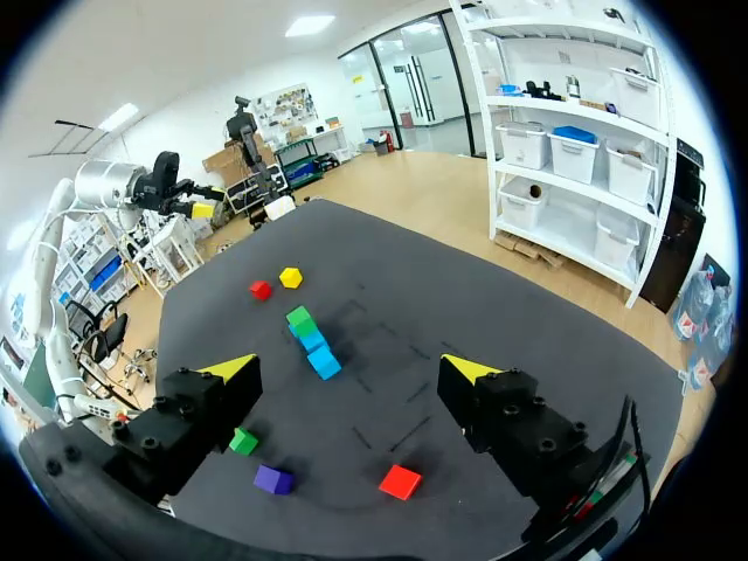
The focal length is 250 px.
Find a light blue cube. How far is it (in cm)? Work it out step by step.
Pixel: (323, 361)
Edge pixels: (315, 349), (332, 375)
Size in pixels = sqrt((332 - 315)^2 + (375 - 349)^2) = 31 px
Physical size ≈ 4.2 cm
Distance = focal length * physical size / size in pixels = 250 * 4.2 / 31 = 33.9 cm
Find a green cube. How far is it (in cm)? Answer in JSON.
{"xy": [242, 443], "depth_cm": 23.2}
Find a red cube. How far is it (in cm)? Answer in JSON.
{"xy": [401, 482], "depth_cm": 16.8}
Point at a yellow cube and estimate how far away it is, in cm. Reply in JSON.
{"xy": [292, 277], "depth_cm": 49.0}
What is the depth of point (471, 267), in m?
0.406
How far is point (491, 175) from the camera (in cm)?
129.8
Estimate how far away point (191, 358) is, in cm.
41.1
